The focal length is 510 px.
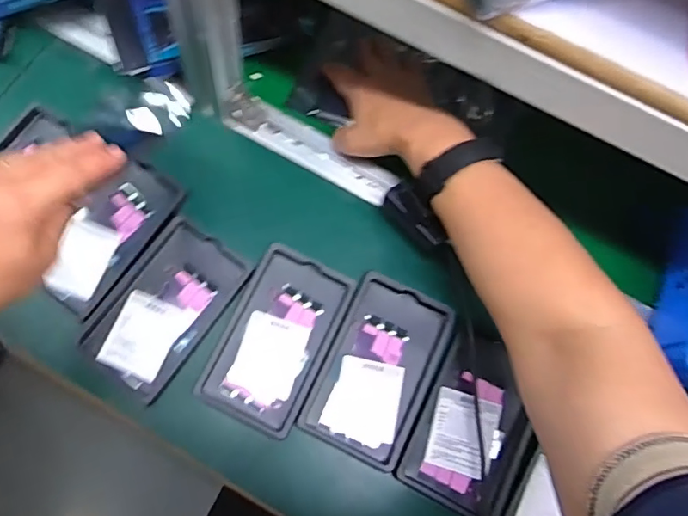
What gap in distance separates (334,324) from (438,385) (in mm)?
110

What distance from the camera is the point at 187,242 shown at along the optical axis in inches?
18.81

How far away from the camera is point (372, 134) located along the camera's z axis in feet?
1.582

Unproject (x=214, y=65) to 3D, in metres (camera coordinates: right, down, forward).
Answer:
(-0.116, -0.172, 0.449)

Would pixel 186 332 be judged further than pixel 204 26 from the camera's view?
Yes

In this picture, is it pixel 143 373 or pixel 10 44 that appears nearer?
pixel 143 373

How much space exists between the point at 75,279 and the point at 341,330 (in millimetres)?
255

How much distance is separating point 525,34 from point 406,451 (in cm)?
34.0

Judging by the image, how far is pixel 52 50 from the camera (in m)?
0.520

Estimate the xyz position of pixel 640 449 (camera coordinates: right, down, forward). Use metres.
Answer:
(0.159, 0.104, 0.297)

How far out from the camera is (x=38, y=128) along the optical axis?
0.482 meters

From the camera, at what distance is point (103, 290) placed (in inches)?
17.91

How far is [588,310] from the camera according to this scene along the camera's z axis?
36.0cm

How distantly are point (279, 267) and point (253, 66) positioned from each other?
229 mm

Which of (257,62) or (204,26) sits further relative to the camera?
(257,62)

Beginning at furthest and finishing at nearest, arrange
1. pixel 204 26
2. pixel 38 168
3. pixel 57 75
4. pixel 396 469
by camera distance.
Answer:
pixel 57 75, pixel 396 469, pixel 204 26, pixel 38 168

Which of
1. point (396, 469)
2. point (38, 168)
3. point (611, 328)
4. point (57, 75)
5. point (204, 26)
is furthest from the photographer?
point (57, 75)

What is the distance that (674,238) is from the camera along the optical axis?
537 millimetres

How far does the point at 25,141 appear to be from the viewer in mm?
474

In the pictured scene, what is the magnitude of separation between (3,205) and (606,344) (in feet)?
1.255

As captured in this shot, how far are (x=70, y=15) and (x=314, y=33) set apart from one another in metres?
0.270

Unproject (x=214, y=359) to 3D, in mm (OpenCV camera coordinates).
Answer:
(-118, 92, 455)

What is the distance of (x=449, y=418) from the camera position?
47.4 centimetres
